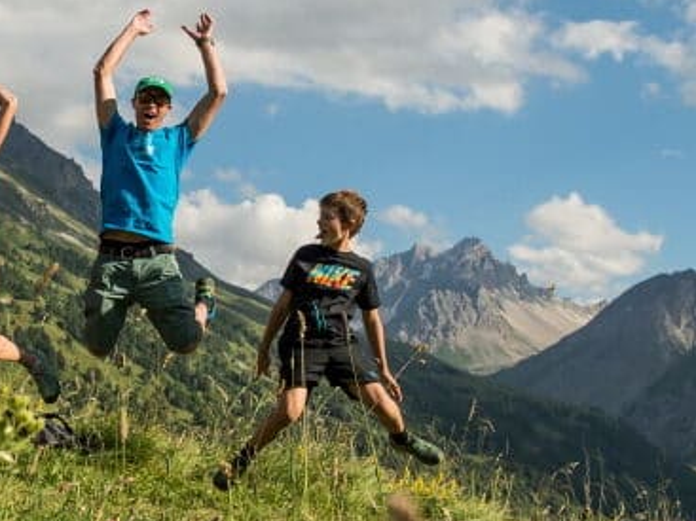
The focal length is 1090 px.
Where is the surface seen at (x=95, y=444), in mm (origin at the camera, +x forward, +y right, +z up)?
(10251, -2391, -1769)

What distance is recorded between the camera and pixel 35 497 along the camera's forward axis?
571 centimetres

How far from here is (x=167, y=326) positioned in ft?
28.8

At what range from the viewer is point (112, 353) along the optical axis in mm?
9541

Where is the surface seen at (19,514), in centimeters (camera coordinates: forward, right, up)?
(424, -130, -103)

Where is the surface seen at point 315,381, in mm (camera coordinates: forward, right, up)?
(9033, -278, -984)

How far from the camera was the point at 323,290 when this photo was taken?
9249 mm

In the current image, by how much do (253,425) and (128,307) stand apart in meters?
2.00

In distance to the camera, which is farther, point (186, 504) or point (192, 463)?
point (192, 463)

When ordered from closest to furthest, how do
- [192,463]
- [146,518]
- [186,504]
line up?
[146,518] → [186,504] → [192,463]

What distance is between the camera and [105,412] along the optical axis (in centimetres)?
1171

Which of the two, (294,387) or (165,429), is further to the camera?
(165,429)

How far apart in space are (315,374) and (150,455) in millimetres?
2082

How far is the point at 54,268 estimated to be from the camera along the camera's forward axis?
3956 millimetres

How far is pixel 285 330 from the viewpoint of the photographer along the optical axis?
865 centimetres

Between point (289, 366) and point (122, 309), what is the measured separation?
1417mm

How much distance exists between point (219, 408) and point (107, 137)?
2.50 meters

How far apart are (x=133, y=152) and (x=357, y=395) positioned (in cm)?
265

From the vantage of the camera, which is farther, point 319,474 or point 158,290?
point 319,474

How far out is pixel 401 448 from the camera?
988cm

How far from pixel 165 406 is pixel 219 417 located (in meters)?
0.50

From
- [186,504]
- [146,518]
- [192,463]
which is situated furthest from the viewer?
[192,463]

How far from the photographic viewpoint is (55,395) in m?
8.96
